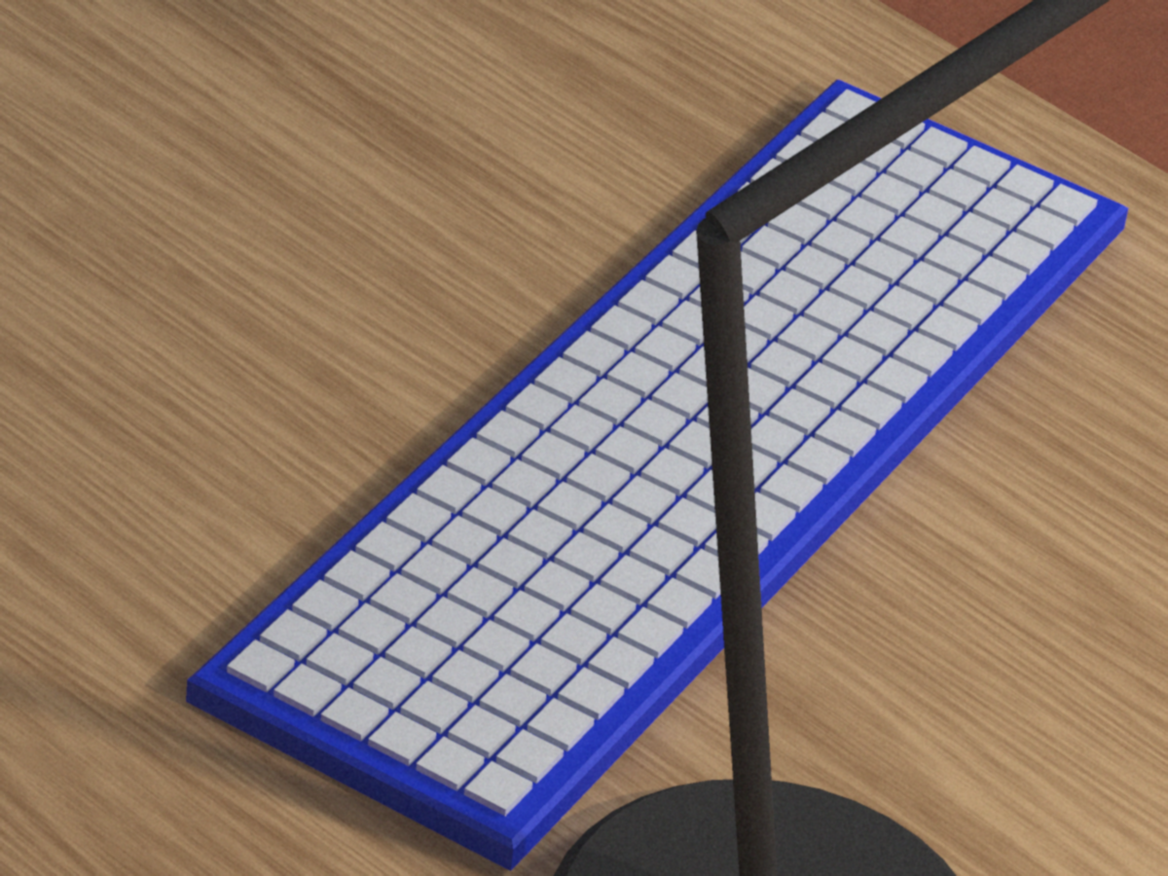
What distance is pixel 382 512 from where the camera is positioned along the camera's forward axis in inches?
68.36

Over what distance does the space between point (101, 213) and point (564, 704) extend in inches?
12.58

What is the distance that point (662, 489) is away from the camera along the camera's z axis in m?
1.755

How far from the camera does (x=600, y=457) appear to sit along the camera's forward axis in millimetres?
1765

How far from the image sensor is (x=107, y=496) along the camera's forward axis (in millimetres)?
1750

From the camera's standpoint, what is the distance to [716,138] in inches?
76.48

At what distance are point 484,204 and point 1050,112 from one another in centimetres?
23.9

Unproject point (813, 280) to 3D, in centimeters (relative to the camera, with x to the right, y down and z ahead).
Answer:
(8.5, -5.8, 185.4)

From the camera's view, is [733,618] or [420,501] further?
[420,501]

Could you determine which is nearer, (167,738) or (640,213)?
(167,738)

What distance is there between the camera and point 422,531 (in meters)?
1.726

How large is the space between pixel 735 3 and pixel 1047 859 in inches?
19.09

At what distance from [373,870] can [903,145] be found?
1.433ft

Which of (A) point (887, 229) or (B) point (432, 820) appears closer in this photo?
(B) point (432, 820)

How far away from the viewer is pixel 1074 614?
175.0 centimetres

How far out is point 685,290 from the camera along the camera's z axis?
1.841 m

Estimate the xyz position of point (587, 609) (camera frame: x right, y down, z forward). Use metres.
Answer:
(0.001, 0.059, 1.703)

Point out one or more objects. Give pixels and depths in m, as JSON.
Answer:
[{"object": "keyboard", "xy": [604, 487], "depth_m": 1.753}]
